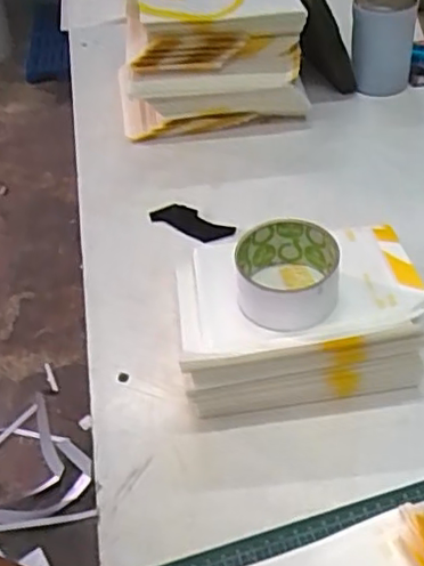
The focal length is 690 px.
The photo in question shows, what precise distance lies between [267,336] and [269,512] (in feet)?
0.457

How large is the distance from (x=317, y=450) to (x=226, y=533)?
0.092 metres

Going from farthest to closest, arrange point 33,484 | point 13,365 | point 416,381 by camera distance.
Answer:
point 13,365 > point 33,484 > point 416,381

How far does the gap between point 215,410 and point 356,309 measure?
14.3 centimetres

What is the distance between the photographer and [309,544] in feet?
1.450

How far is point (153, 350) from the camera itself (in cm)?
59.1

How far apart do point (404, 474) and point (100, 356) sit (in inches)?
10.47

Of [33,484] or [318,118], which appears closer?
[318,118]

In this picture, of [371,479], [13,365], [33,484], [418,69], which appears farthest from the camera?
[13,365]

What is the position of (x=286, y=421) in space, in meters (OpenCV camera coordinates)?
(0.057, 0.106, 0.529)

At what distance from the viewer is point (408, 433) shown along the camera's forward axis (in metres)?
0.508

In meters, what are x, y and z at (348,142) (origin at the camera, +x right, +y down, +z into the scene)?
(0.165, -0.170, 0.824)

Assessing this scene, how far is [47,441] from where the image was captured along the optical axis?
1386mm

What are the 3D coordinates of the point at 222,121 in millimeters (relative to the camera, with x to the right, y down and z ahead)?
(14, -201, 857)

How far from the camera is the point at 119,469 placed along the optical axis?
19.87 inches

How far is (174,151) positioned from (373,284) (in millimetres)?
374

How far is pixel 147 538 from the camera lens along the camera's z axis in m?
0.464

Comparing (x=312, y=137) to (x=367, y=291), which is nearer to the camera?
(x=367, y=291)

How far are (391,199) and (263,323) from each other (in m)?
0.256

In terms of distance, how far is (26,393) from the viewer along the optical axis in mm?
1485

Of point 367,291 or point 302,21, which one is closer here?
point 367,291

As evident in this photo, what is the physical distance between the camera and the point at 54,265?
1812mm

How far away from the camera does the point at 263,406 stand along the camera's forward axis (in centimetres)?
52.6
